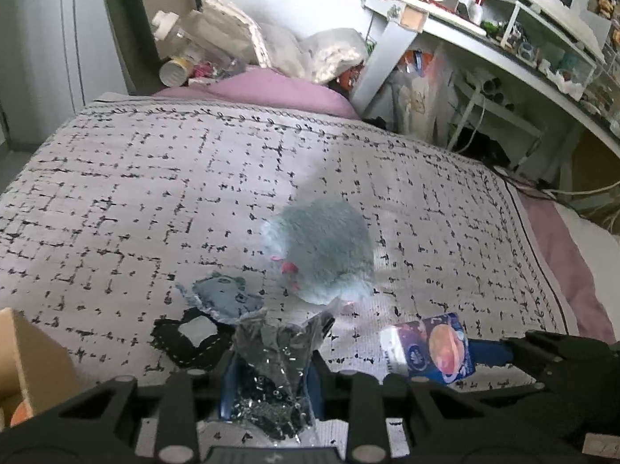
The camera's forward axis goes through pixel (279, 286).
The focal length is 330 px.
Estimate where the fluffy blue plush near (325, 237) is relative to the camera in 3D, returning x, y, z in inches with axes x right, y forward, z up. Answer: 1.5, 9.5, 1.2
